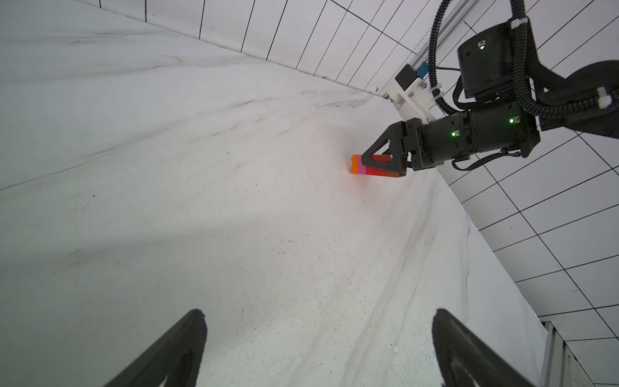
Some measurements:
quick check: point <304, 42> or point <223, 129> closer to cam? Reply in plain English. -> Point <223, 129> is the nearer one.
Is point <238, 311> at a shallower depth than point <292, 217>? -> Yes.
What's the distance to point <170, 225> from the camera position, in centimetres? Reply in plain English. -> Around 21.3cm.
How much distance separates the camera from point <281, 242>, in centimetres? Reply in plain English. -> That's 26.3cm.
